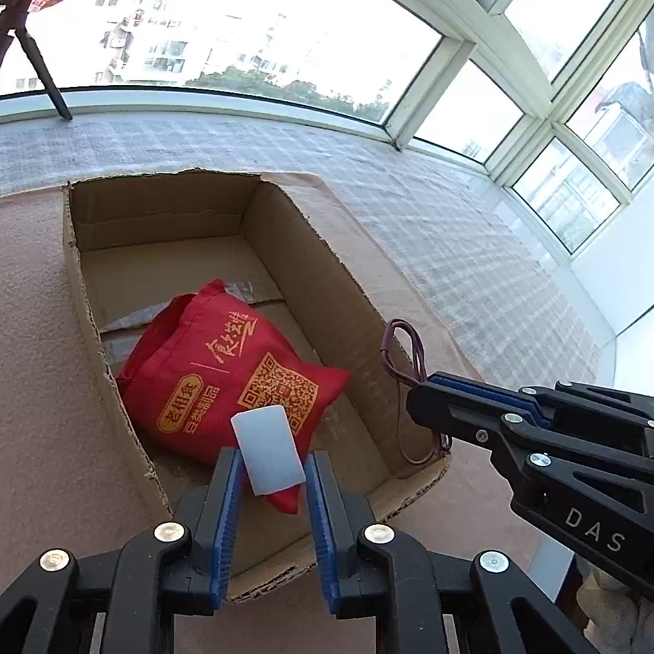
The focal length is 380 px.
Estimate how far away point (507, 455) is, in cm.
10.4
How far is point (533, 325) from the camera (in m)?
0.546
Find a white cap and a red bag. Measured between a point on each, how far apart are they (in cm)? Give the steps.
White cap: at (267, 451), depth: about 11.8 cm
Red bag: at (210, 389), depth: about 18.8 cm
Offset across the image: about 3.3 cm
Depth offset = 18.8 - 11.8 = 7.0 cm
Distance = sqrt(offset across the image^2 + depth offset^2) = sqrt(3.3^2 + 7.0^2) = 7.7 cm
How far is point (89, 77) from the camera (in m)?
0.366
